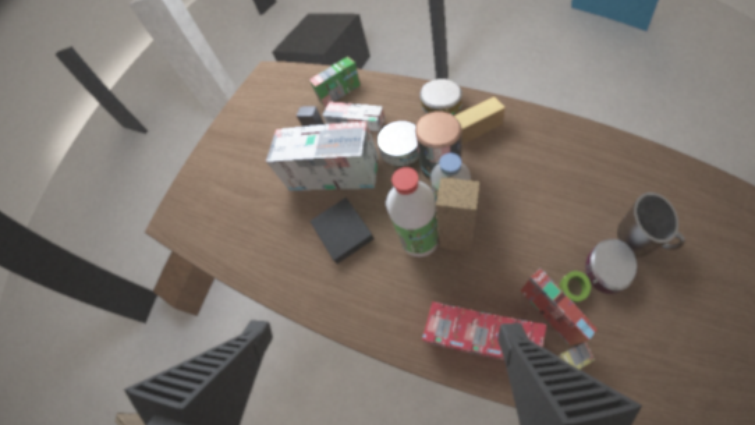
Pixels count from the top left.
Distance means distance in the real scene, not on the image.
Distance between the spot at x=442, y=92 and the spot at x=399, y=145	15.4 centimetres
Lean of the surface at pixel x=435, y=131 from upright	90°
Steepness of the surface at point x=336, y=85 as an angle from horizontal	90°
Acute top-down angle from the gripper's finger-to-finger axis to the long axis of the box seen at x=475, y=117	29°
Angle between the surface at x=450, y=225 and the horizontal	90°
